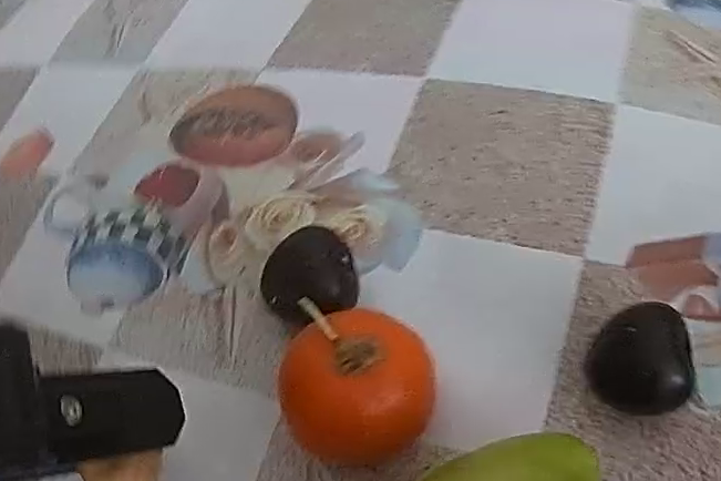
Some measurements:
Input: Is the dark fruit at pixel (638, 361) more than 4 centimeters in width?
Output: No.
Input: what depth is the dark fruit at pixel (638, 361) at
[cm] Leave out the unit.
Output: 14.7
